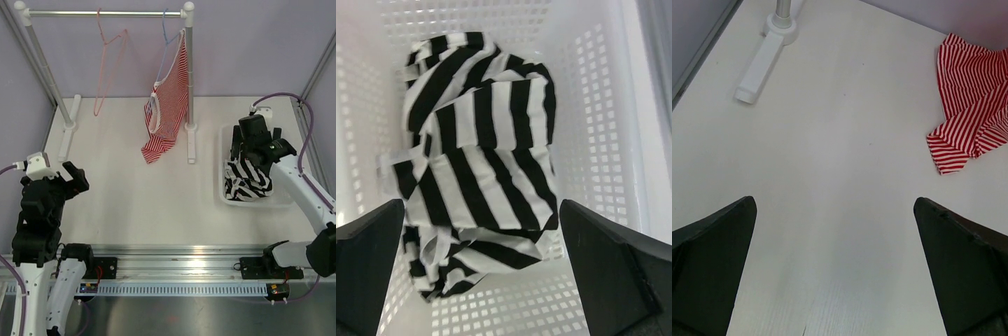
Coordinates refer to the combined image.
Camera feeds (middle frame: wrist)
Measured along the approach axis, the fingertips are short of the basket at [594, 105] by 0.154m.
